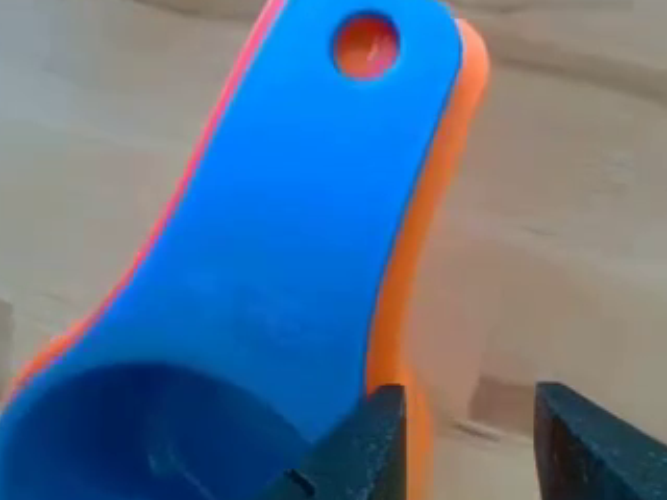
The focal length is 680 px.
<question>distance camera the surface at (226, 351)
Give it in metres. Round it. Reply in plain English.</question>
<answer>The camera is separated from the surface at (226, 351) by 0.11 m.</answer>
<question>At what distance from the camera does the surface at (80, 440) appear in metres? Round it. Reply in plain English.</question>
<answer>Relative to the camera, the surface at (80, 440) sits at a depth of 0.14 m.</answer>
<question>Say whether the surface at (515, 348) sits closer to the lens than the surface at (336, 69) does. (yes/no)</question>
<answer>No</answer>
